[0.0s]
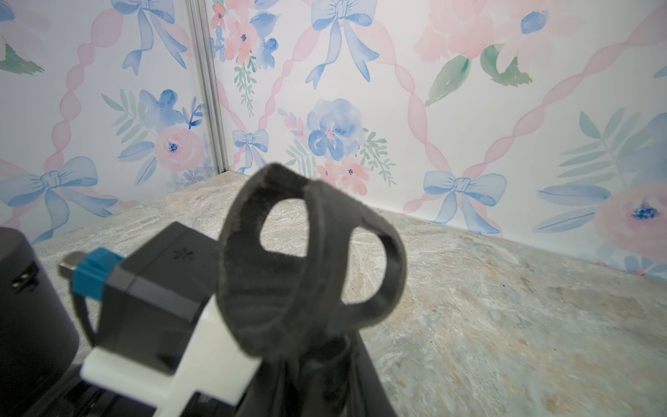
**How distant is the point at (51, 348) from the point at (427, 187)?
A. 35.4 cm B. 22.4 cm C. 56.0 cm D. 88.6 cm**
C

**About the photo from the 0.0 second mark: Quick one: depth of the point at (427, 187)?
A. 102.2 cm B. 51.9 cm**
B

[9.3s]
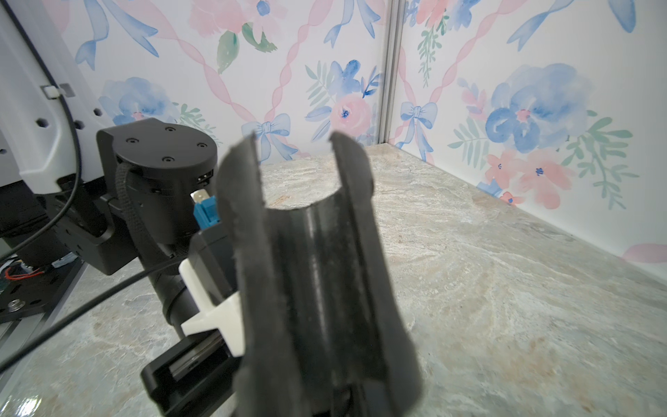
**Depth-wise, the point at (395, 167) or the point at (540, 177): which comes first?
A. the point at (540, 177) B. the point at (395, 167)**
A

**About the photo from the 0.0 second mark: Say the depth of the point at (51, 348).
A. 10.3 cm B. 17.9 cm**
A

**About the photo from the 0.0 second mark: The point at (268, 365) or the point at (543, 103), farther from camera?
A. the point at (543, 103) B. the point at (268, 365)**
A

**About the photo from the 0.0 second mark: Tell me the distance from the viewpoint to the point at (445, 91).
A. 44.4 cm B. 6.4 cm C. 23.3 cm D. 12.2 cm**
A

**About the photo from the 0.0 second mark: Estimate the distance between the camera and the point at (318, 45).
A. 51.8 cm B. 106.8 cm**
A

